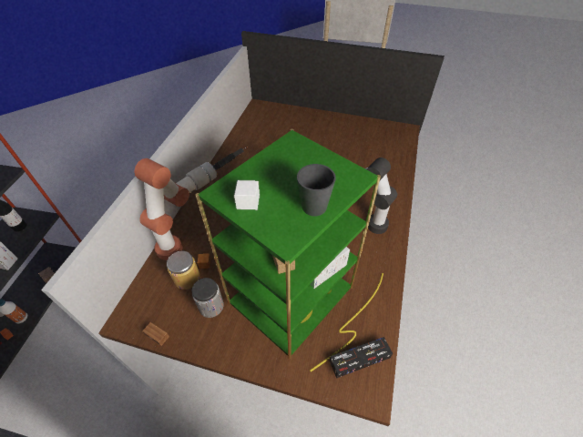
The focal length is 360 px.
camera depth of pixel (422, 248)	201.4 centimetres
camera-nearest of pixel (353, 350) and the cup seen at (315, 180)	The cup seen at (315, 180)
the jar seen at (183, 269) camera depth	106.4 centimetres
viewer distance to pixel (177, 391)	153.8 centimetres
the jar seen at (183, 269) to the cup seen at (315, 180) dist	56.4 centimetres
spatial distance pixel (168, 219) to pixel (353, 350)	66.8 centimetres
